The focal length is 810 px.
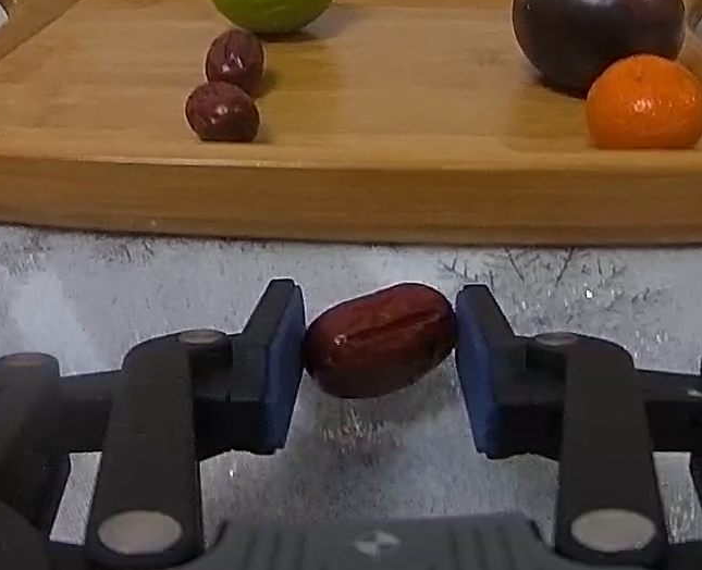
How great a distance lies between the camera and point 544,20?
0.270m

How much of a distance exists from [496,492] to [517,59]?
211 millimetres

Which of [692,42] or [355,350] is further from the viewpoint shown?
[692,42]

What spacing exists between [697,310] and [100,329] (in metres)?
0.152

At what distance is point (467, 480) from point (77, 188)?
134 mm

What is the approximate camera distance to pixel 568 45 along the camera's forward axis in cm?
26.8

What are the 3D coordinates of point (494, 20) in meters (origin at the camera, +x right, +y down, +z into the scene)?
(0.067, -0.122, 0.359)

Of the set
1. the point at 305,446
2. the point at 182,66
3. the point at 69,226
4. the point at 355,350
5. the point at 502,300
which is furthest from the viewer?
the point at 182,66

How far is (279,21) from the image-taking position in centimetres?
33.0

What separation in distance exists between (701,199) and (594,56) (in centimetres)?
8.4

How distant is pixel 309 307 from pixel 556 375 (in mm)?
108

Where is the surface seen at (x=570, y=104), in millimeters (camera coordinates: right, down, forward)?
(79, -63, 279)

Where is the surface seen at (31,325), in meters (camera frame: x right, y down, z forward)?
(-0.083, 0.013, 0.202)

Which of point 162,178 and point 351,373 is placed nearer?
point 351,373

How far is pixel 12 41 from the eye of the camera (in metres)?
0.347

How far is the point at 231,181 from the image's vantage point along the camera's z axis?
8.44 inches

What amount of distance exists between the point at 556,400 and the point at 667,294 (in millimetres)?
116

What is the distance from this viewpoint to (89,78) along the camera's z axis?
313 mm

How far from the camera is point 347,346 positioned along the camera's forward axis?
13.5 cm

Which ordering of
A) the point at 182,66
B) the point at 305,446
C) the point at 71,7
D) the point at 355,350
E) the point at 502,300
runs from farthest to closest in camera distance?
the point at 71,7 → the point at 182,66 → the point at 502,300 → the point at 305,446 → the point at 355,350

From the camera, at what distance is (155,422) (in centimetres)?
8.2

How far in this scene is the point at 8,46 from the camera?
1.130 feet

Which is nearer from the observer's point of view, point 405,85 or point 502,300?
point 502,300
